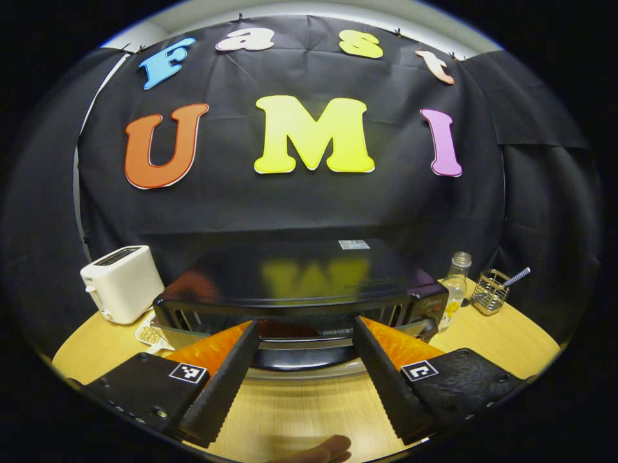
Q1. Looking at this photo, what's the depth of the oven located at (299, 286), in meters? Round it. Just the number.
A1. 0.20

Q2. Say whether the point at (260, 283) is located less than 0.5 m from the camera that shot this.
A2. yes

Q3. What margin of depth does the point at (232, 206) have over the point at (158, 338), in meters? Round it. Just the number.
A3. 0.23

Q4. Need depth of the point at (235, 181) from the camera. Measure in meters. Round it. Just the number.
A4. 0.48

